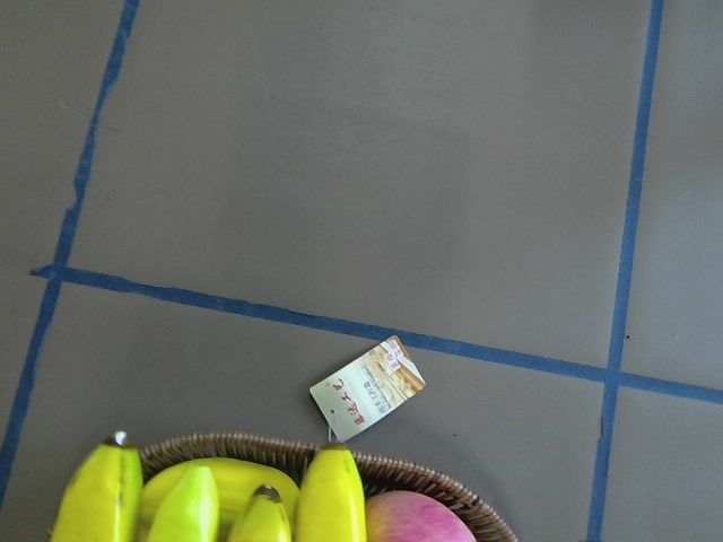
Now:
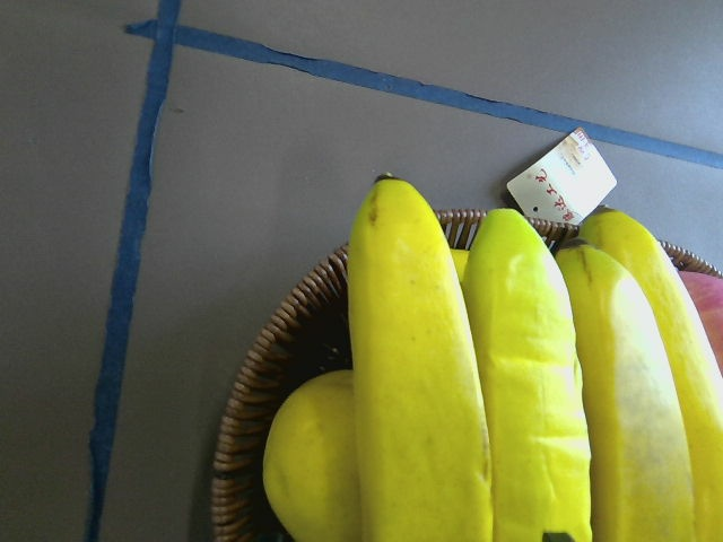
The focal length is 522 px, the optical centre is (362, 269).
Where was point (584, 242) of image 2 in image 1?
[265, 490]
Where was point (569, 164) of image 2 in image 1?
[371, 372]
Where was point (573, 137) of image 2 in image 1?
[383, 345]
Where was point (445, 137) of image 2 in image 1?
[264, 346]
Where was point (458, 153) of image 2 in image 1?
[274, 359]
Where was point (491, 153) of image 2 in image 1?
[305, 359]
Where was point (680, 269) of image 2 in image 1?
[433, 486]
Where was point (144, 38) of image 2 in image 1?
[42, 278]
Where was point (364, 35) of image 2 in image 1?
[206, 267]
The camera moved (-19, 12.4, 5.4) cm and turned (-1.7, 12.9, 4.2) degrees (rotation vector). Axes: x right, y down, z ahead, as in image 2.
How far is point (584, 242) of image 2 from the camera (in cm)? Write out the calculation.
Match in image 1: (265, 490)
Lens distortion: small
Without the rotation = (265, 490) rotated by (1.7, -12.9, -4.2) degrees = (156, 497)
Parallax in x = 156 − 584 = -428 px
Pixels from centre = 156 − 362 = -206 px
Depth = (focal length × move right − pixels from centre × move ahead) ÷ parallax = (522 × (-19) − (-206) × 5.4) ÷ (-428) = (-9918 − (-1112.4)) ÷ (-428) = -8805.6 ÷ (-428) = 20.6 cm
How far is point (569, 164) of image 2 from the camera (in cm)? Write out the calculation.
Match in image 1: (371, 372)
Lens distortion: small
Without the rotation = (371, 372) rotated by (1.7, -12.9, -4.2) degrees = (259, 361)
Parallax in x = 259 − 569 = -310 px
Pixels from centre = 259 − 362 = -103 px
Depth = (focal length × move right − pixels from centre × move ahead) ÷ parallax = (522 × (-19) − (-103) × 5.4) ÷ (-310) = (-9918 − (-556.2)) ÷ (-310) = -9361.8 ÷ (-310) = 30.2 cm
